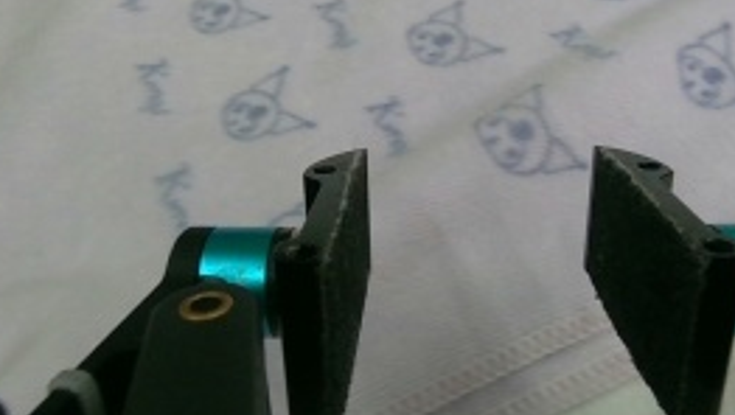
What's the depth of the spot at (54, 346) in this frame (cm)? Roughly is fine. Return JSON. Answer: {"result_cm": 16}
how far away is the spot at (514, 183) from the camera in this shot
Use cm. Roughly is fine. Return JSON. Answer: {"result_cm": 16}
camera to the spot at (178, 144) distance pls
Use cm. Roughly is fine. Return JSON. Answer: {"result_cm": 19}
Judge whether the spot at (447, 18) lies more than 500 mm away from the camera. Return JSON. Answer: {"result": false}
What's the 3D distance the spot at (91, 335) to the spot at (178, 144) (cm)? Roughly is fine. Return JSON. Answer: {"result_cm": 6}
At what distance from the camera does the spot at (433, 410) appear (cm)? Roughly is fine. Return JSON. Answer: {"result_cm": 13}
